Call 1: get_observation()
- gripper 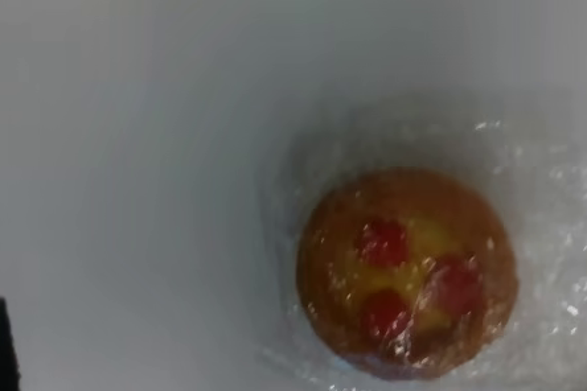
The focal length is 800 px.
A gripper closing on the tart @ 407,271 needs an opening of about 71 millimeters.
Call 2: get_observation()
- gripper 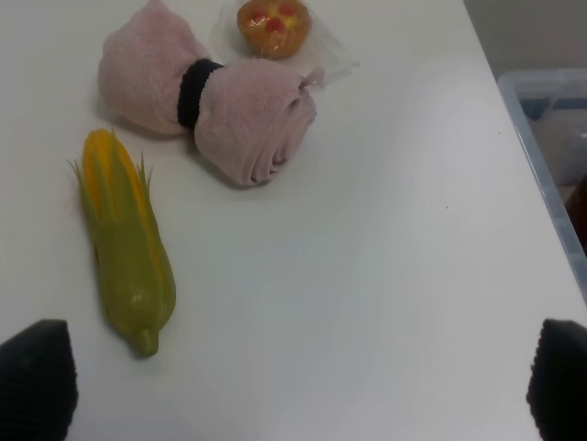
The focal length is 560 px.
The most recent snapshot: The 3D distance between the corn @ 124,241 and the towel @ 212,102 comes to 127 millimeters.
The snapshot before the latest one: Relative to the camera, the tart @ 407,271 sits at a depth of 257 millimeters.
